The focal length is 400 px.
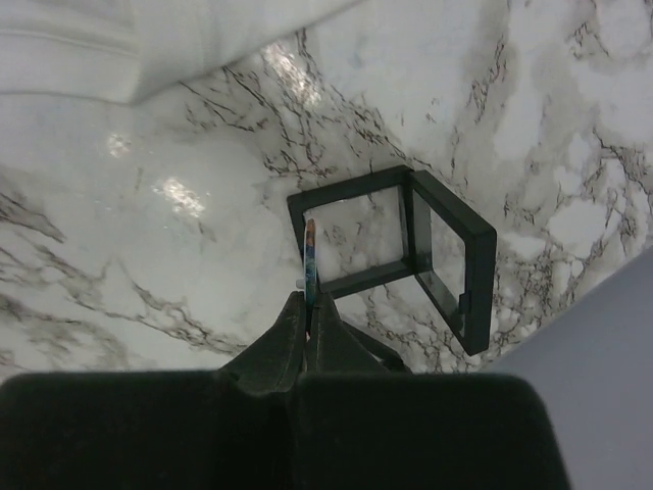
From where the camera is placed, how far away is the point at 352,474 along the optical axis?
1.15 inches

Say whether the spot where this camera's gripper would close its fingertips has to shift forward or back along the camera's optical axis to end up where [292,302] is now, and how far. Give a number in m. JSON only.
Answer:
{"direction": "back", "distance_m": 0.021}

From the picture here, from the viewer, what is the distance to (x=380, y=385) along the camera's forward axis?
33 mm

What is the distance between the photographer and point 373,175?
0.214 metres

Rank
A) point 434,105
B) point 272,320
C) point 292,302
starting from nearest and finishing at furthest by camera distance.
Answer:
1. point 292,302
2. point 434,105
3. point 272,320

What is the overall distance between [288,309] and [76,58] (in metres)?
0.130

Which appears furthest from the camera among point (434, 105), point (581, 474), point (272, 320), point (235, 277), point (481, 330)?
point (581, 474)

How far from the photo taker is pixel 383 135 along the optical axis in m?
0.207

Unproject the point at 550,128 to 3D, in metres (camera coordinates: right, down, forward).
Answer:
(0.129, -0.069, 0.231)

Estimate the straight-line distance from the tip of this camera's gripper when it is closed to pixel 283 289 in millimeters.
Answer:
94

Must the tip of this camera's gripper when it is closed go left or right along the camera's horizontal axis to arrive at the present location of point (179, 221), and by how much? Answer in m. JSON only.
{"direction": "left", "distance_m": 0.070}

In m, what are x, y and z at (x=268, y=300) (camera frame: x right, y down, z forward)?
(-0.036, 0.032, 0.242)

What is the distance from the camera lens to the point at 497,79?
0.681 feet

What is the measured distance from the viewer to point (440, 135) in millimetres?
215

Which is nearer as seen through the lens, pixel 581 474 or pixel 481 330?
pixel 481 330

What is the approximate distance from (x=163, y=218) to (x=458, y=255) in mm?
180

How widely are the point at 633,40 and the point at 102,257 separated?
30.5cm

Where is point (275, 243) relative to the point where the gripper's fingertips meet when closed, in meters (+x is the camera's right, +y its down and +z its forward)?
(-0.023, -0.022, 0.074)

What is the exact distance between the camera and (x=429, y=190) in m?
0.189

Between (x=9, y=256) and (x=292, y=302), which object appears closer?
(x=292, y=302)

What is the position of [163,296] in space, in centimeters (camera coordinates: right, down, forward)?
(-9.2, 2.7, 22.2)

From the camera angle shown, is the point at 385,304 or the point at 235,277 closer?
the point at 235,277

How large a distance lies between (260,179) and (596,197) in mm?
226

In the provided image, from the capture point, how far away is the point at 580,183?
258 mm

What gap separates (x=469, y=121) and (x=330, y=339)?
0.168 m

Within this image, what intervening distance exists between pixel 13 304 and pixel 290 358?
0.628ft

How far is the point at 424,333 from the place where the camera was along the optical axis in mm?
292
